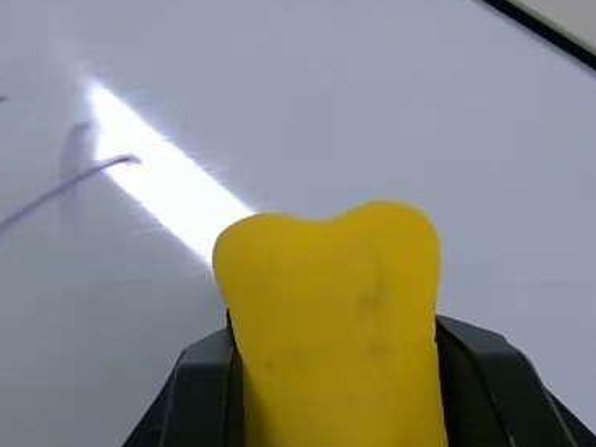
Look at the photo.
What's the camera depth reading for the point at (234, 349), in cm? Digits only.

8.5

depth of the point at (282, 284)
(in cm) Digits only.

8.9

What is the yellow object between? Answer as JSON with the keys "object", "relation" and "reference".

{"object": "yellow object", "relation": "between", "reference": "black gripper jaws"}

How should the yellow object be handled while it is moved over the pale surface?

Grip it firmly but gently.

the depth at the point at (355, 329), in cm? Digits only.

8.4

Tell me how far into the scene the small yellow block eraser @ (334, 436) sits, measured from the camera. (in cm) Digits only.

7.8

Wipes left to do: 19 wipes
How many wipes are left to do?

19 wipes

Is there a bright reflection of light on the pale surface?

Yes, a bright streak of light reflects off the surface.

